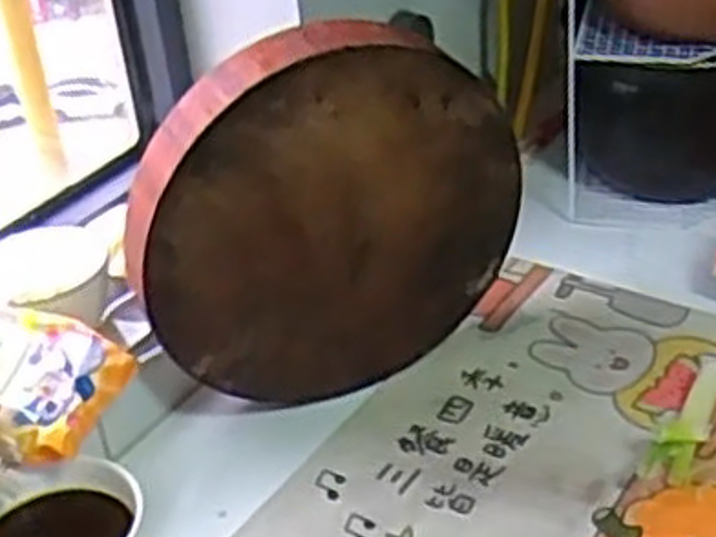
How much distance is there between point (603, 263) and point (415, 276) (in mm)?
246

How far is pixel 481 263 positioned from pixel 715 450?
0.790 feet

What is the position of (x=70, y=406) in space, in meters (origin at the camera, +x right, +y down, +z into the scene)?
(-0.202, 0.097, 0.849)

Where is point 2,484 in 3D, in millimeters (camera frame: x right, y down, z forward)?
(-251, 153, 856)

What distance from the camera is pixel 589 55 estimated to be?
1102 mm

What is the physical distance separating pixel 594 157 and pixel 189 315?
0.504 m

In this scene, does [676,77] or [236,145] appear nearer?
[236,145]

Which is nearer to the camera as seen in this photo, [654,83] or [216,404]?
[216,404]

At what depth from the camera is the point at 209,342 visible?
0.927 meters

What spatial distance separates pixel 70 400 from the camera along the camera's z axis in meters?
0.850

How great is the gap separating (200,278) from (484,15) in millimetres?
501

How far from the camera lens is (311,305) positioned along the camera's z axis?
3.108ft

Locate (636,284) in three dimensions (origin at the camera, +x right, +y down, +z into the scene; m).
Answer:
(0.261, 0.015, 1.111)

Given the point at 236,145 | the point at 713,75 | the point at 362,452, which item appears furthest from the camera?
the point at 713,75

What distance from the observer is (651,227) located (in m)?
1.181

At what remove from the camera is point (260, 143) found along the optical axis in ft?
2.799

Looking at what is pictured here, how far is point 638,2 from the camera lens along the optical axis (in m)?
1.084

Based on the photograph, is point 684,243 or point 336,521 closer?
point 336,521

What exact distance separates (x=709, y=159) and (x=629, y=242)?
0.392 ft

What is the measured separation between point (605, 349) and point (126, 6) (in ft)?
1.746

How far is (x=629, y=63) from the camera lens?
1.096m

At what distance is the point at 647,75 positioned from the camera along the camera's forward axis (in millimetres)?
1108

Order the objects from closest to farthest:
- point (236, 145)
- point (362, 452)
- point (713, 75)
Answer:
point (236, 145) → point (362, 452) → point (713, 75)
